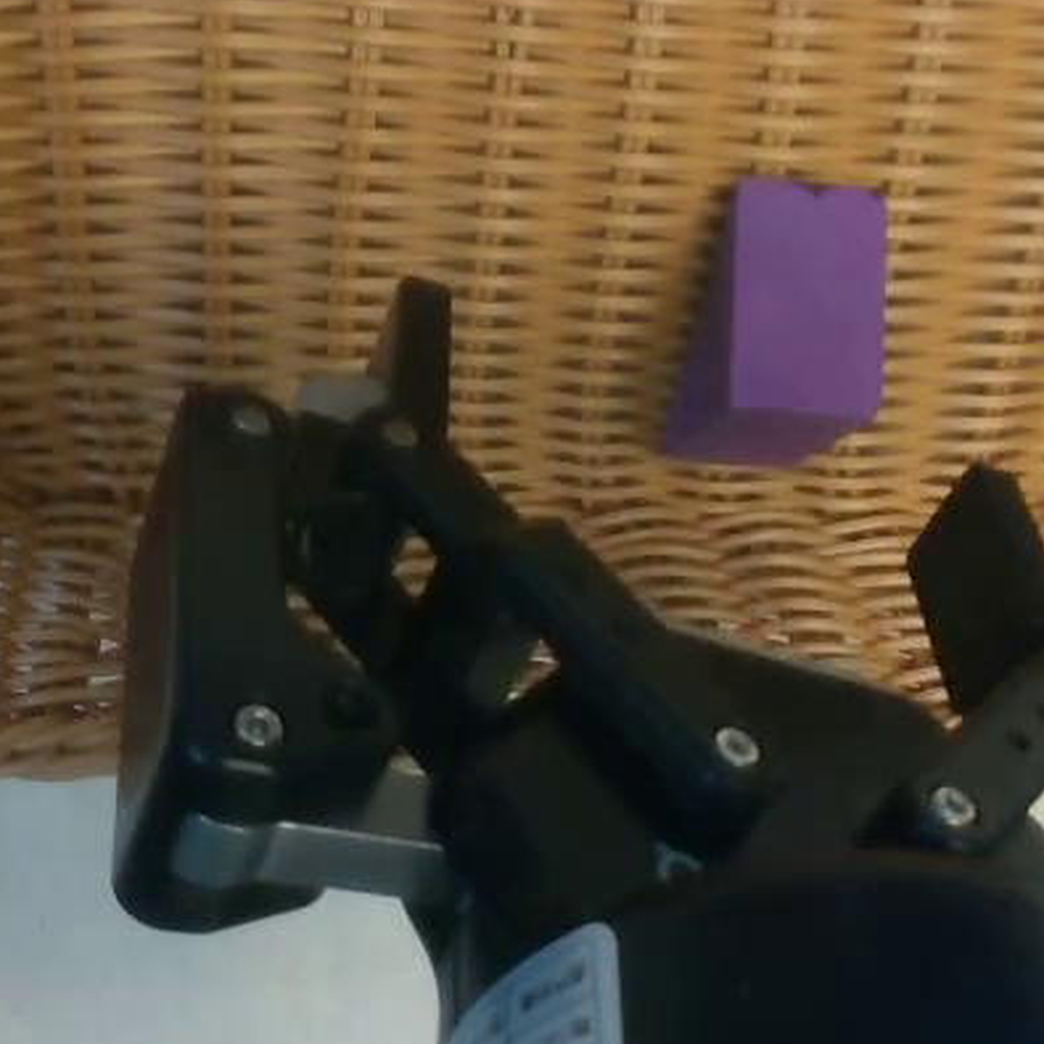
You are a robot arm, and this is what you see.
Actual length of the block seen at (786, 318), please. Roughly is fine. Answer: close to 5 centimeters
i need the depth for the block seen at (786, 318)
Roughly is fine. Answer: Depth: 29 centimeters.
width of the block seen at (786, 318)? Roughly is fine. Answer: My estimate is 4 centimeters.
